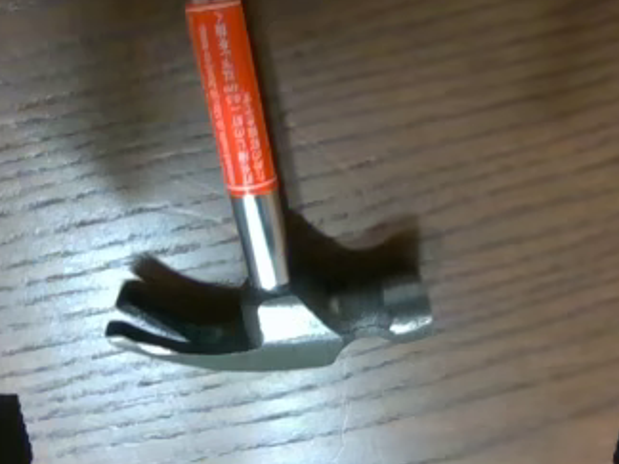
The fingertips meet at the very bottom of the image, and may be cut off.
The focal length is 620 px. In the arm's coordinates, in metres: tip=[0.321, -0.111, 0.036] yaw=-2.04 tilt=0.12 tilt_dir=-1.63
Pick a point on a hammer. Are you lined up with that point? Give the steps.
Hammer: pixel (277, 325)
Going straight down, the gripper lands at: (298, 324)
Offset right in the picture ≈ -0.004 m
Offset up in the picture ≈ 0.000 m
Picture right, in the arm's axes = (cos(yaw), sin(yaw)) = (cos(-2.04), sin(-2.04)) = (-0.452, -0.892)
Picture up, in the arm's axes = (-sin(yaw), cos(yaw)) = (0.892, -0.452)
Move = offset right · picture right + offset up · picture up = -0.004 · (-0.452, -0.892) + 0.000 · (0.892, -0.452) = (0.002, 0.004) m
New position = tip + move = (0.321, -0.111) + (0.002, 0.004) = (0.323, -0.107) m
Length of the move = √(0.002² + 0.004²) = 0.004 m
Lined up (within 0.02 m)? 0.004 < 0.02, so yes
